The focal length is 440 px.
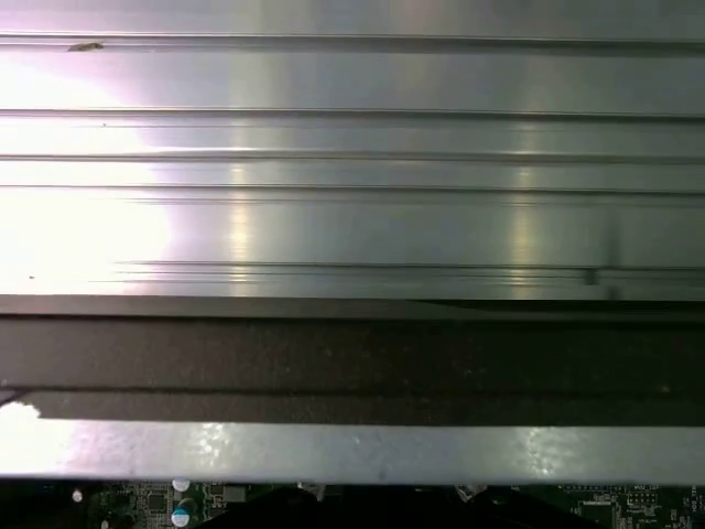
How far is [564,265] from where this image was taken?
235 millimetres

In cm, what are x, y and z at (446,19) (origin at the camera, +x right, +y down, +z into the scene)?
(5.0, -13.2, 22.8)

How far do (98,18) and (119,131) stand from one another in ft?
0.20

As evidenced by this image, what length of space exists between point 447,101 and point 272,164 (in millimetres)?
98

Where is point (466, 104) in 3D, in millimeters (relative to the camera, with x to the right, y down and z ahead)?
(61, -87, 228)

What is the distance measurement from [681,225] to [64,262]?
13.32 inches

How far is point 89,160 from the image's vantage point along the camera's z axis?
0.770 ft

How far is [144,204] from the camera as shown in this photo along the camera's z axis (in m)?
0.24

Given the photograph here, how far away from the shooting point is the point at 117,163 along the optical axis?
0.23 m

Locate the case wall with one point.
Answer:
[353,353]

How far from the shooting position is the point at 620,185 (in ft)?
0.75

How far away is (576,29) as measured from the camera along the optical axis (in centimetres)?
22.7

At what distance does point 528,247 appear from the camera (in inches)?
9.28

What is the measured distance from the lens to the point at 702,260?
0.23 metres

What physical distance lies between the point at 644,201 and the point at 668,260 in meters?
0.04
